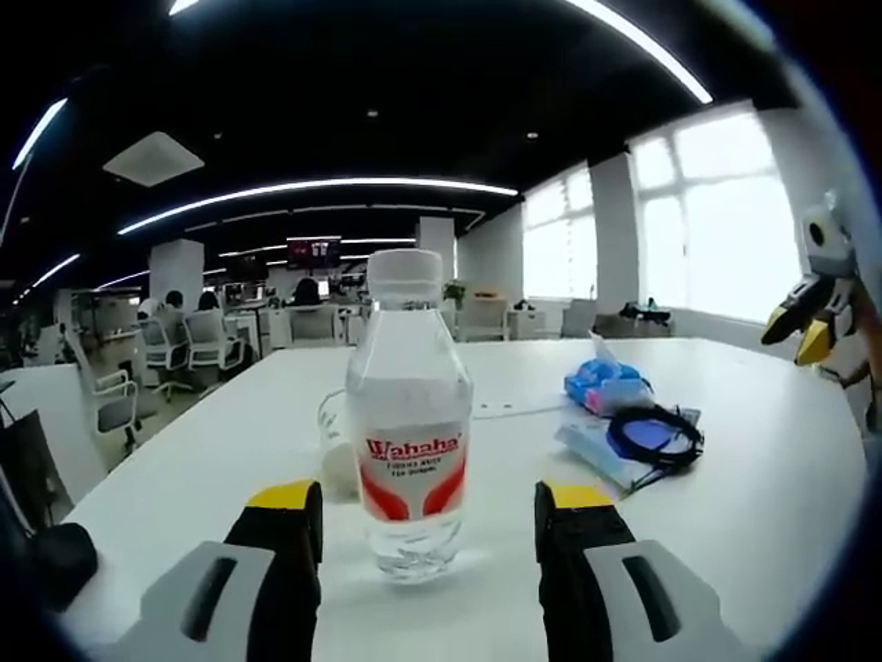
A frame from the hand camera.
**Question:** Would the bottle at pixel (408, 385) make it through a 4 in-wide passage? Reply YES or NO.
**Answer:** YES

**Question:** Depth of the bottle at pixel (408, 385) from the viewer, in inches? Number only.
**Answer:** 4.2

